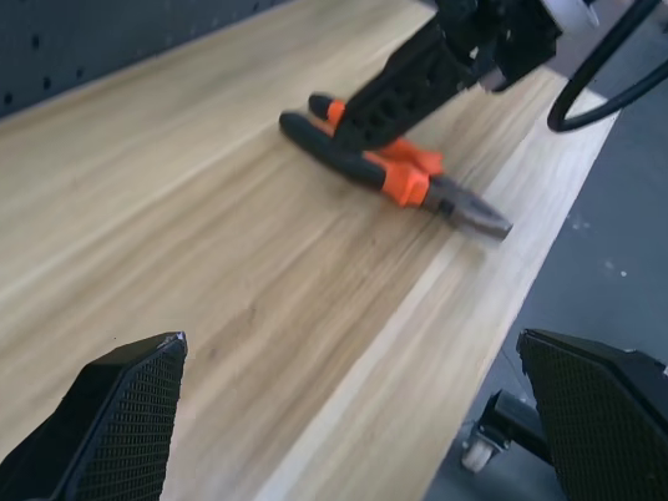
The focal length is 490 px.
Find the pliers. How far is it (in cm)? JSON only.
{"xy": [405, 171], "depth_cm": 28.7}
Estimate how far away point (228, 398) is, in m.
0.204
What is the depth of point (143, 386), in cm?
8.1
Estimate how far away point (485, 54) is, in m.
0.219
